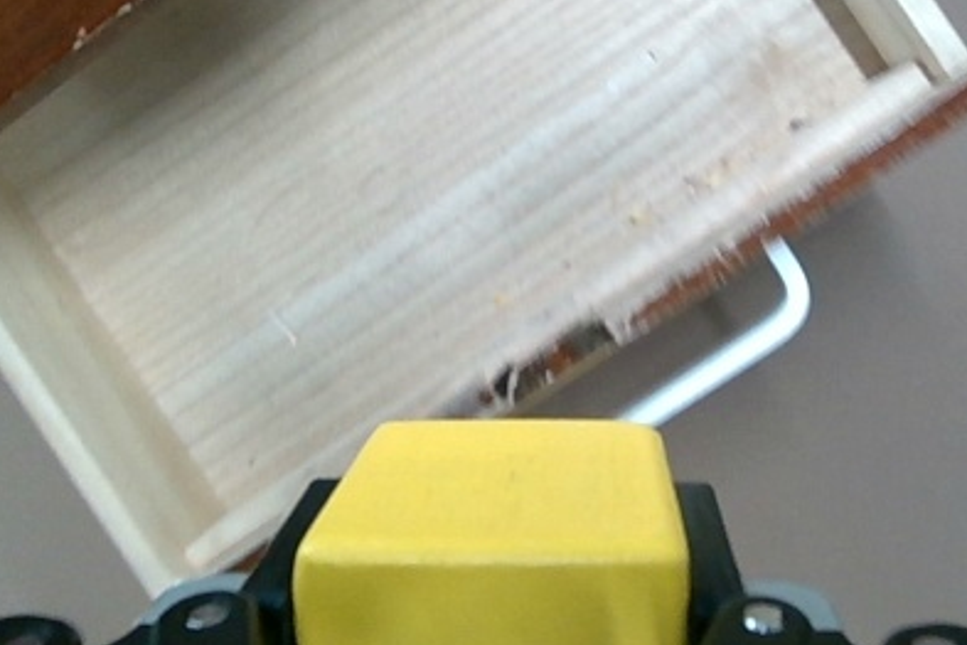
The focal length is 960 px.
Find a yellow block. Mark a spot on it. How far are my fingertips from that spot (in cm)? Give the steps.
Where the fingertips would meet: at (516, 535), depth ≈ 16.4 cm
Yellow block: at (493, 567), depth ≈ 11.6 cm
Ahead = object depth - fingertip depth = 11.6 - 16.4 = -4.8 cm
Right of the fingertips ≈ 0.0 cm
Down from the fingertips ≈ -1.4 cm
Straight-line distance = √(ahead² + right² + down²) = √((-4.8)² + 0.0² + (-1.4)²) = 5.0 cm
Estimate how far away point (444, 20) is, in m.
0.358
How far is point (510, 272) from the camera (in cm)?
35.8
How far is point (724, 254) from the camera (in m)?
0.287
